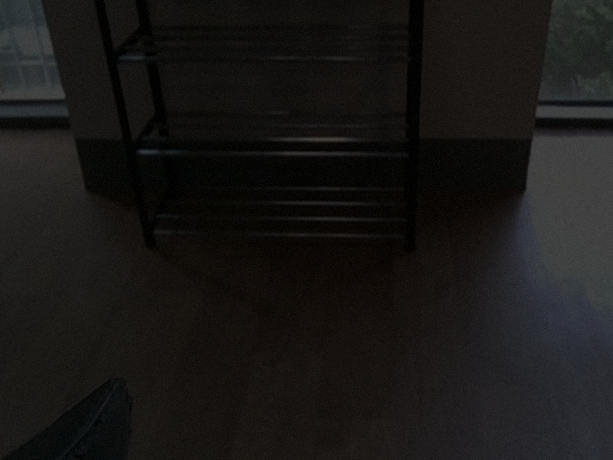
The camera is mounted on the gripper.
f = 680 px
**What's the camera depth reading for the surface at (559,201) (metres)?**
1.36

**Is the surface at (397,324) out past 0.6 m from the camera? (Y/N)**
Y

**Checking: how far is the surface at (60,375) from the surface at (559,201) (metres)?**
0.98

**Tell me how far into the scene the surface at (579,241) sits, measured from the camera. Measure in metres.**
1.23

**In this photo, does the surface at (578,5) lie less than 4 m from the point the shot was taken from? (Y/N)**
Y

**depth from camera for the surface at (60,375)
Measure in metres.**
0.99

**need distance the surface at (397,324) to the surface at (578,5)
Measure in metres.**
1.03

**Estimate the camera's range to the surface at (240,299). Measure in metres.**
1.13

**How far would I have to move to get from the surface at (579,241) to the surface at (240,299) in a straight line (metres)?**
0.63

